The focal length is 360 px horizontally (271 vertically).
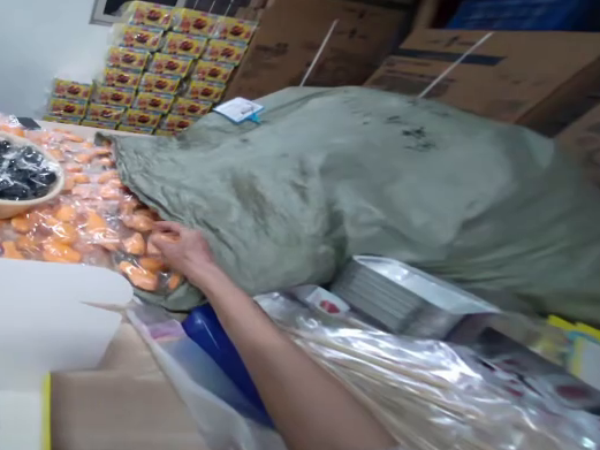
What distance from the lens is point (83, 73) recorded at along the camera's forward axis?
1.48m

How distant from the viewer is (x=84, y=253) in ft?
1.75

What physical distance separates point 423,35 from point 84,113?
5.597 feet

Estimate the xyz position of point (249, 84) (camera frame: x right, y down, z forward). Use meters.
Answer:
(-0.155, -0.966, 2.049)

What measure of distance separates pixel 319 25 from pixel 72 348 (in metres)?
2.22

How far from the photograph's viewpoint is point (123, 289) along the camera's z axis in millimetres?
288

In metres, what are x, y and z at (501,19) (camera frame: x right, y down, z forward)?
(0.860, -1.277, 2.314)

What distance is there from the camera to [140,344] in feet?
1.56

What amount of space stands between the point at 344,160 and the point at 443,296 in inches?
10.52

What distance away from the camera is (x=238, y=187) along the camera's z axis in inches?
29.10

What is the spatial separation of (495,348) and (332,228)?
0.987 ft

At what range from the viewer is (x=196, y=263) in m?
0.47

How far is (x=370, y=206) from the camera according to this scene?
68.8 cm

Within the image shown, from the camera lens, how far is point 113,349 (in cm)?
43.9

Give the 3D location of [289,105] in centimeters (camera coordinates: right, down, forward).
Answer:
(0.6, -36.7, 97.5)

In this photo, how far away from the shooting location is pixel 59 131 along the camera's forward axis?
92.9cm
